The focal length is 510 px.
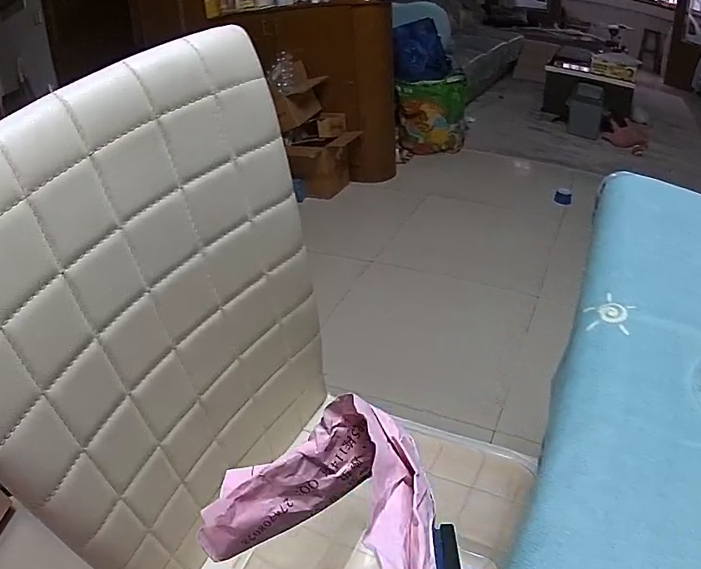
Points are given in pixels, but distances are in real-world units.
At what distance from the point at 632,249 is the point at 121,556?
54.4cm

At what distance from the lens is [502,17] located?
4810 mm

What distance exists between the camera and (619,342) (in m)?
0.319

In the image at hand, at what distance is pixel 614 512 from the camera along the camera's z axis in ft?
0.712

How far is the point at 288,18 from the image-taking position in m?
2.024

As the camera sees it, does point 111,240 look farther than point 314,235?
No

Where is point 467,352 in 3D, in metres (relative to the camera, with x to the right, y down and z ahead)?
(0.325, 0.186, 1.391)

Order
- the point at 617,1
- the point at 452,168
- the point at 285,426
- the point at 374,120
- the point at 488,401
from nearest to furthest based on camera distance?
1. the point at 285,426
2. the point at 488,401
3. the point at 374,120
4. the point at 452,168
5. the point at 617,1

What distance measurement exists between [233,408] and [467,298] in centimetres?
117.3

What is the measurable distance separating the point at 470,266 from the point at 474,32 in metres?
3.413

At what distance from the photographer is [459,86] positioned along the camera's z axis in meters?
2.471

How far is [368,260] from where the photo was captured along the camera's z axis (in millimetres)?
1805

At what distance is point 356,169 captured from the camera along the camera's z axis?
232.6 centimetres

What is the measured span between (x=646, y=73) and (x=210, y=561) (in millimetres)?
6029

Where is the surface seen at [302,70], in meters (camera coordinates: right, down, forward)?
(-0.228, -0.944, 2.094)

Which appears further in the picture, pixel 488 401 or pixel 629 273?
pixel 488 401

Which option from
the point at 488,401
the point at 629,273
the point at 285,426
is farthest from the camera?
the point at 488,401

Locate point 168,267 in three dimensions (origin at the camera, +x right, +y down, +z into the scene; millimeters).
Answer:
(-155, -20, 421)

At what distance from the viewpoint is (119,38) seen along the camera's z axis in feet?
8.982

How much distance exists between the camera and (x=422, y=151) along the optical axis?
257.8cm

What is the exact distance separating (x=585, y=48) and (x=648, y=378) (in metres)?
4.811

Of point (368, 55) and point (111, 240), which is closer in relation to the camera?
point (111, 240)

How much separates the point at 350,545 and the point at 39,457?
0.351 m
